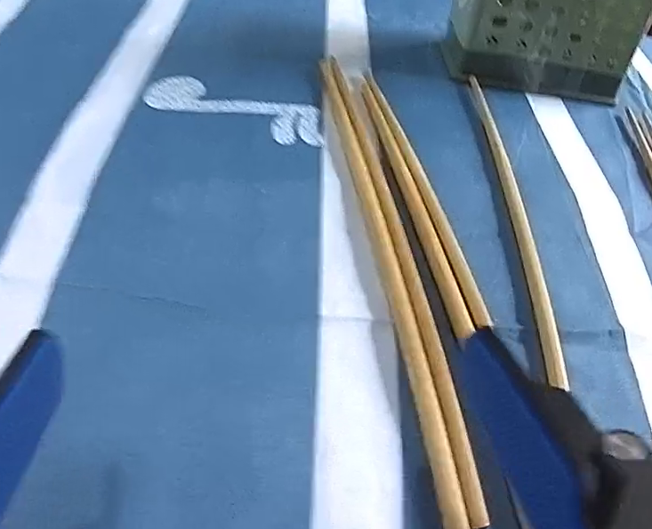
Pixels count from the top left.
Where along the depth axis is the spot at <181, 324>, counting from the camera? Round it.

0.19 m.

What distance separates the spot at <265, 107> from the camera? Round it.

0.28 m.

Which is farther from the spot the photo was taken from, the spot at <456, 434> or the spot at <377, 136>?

The spot at <377, 136>.

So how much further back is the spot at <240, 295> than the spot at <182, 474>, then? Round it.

0.05 m.

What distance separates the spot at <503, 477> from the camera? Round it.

0.17 m.

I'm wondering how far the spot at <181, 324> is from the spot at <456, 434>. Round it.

0.10 m.

